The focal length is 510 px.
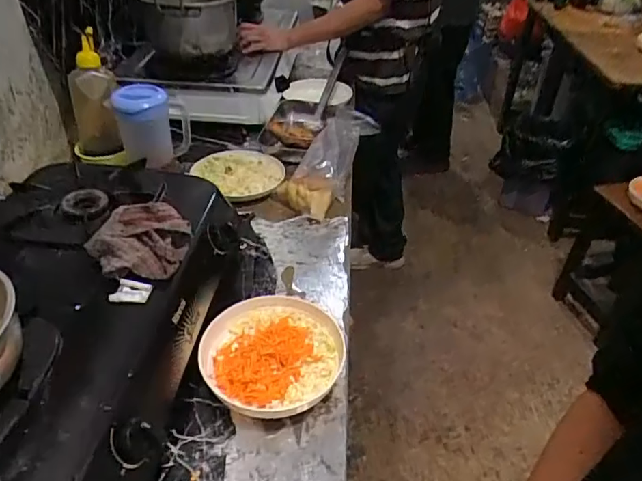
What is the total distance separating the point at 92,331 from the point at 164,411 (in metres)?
0.128

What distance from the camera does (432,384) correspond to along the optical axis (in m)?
1.570

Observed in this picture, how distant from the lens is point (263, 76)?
1.165m

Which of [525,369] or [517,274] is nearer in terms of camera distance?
[525,369]

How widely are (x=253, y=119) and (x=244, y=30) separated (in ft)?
0.798

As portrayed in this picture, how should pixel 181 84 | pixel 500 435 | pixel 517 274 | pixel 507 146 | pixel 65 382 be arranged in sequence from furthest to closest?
pixel 507 146 > pixel 517 274 > pixel 500 435 > pixel 181 84 > pixel 65 382

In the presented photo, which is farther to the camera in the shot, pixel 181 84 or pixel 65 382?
pixel 181 84

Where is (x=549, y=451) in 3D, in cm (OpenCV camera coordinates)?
(18.9, 17.5, 42.0)

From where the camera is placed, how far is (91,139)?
1078mm

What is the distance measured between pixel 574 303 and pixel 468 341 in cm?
41.0

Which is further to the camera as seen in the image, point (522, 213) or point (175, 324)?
point (522, 213)

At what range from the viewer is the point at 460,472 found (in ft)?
4.510

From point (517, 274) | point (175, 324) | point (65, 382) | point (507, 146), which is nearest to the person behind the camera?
point (65, 382)

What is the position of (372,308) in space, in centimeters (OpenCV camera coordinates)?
(17.4, 22.9, 171.7)

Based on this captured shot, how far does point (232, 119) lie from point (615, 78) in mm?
1383

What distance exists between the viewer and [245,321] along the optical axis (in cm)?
72.1

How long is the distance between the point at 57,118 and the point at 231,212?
39.9cm

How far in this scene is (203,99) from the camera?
112.3 cm

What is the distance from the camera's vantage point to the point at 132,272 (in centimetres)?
65.0

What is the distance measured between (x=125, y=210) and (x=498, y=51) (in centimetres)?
248.7

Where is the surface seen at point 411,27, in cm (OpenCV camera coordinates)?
(23.5, -55.2, 131.8)

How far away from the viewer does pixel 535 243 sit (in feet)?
6.414

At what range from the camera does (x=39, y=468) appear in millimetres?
498
